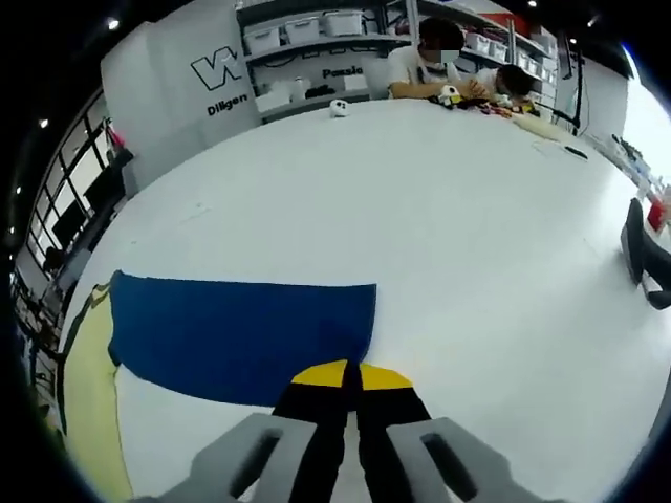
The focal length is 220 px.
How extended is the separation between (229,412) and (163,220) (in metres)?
0.396

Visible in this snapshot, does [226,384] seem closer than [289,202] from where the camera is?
Yes

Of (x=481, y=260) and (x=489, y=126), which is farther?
(x=489, y=126)

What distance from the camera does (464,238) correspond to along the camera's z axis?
0.582 ft

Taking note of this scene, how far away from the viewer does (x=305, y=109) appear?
1.705 meters

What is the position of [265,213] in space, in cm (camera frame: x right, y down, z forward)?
(-9.9, -5.9, 24.7)

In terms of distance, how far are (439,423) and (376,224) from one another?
17.4 centimetres

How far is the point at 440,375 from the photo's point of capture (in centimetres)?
11.1

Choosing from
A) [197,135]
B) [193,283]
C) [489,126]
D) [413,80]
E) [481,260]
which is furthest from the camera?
[197,135]

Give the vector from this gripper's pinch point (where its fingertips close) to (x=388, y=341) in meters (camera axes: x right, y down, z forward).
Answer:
(0.014, -0.006, 0.004)

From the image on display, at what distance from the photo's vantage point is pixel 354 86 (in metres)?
1.531

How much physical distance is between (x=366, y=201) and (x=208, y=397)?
23.4 cm

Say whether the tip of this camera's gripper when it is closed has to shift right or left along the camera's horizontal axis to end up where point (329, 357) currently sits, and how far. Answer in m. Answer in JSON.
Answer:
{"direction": "left", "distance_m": 0.023}

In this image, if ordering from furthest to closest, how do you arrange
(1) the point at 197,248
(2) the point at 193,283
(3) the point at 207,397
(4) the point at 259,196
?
1. (4) the point at 259,196
2. (1) the point at 197,248
3. (2) the point at 193,283
4. (3) the point at 207,397

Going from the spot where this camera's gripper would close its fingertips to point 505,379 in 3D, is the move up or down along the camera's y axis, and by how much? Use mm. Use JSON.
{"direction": "down", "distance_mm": 18}

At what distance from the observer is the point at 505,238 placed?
0.170 metres

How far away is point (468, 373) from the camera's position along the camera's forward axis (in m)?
0.108

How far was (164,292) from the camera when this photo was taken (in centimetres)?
18.3

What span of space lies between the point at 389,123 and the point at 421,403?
0.537 m

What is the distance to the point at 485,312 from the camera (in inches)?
5.14

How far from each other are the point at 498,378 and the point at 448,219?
14.9 cm

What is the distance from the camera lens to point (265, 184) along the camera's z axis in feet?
0.980

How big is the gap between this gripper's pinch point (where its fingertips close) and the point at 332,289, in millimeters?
53

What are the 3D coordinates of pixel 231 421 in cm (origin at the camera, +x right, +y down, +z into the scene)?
(-7.8, 10.6, 10.3)

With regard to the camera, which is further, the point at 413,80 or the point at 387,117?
the point at 413,80

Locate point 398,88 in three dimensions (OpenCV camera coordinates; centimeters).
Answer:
(23.0, -80.0, 76.3)

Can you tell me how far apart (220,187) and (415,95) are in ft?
2.866
